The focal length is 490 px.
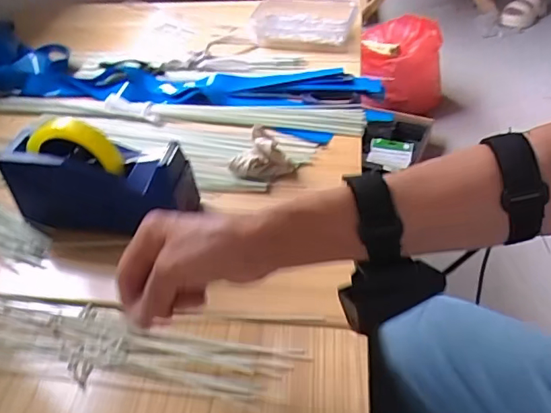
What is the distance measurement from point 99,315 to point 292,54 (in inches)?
21.57

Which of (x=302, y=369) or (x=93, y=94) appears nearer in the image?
(x=302, y=369)

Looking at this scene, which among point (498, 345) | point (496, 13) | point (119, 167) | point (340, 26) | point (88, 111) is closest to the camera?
point (498, 345)

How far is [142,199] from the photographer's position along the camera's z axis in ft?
1.685

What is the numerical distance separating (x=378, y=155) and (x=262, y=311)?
102.0 cm

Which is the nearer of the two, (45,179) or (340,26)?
(45,179)

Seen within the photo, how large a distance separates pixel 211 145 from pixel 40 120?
0.913 ft

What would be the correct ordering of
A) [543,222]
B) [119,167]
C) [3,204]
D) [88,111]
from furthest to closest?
[88,111]
[3,204]
[119,167]
[543,222]

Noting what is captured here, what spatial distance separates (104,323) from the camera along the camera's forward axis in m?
0.464

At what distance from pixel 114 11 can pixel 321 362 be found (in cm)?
91.0

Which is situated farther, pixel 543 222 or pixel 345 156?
pixel 345 156

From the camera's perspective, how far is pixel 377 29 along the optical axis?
1427 mm

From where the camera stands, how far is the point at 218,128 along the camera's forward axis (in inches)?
27.18

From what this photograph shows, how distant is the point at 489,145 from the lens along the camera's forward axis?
1.103 ft

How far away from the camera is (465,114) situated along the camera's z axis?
1.643 m

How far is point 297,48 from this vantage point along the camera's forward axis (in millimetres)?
830

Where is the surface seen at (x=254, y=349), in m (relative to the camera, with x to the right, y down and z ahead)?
(-0.019, 0.130, 0.444)

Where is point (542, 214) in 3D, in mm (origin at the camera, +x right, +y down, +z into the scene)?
(174, 5, 327)

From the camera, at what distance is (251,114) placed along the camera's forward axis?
0.690 meters

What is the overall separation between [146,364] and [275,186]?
0.261m

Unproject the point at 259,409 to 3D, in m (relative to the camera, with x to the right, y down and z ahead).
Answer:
(-0.013, 0.167, 0.401)

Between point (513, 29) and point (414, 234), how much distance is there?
6.209 feet

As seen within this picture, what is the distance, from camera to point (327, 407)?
0.399 metres
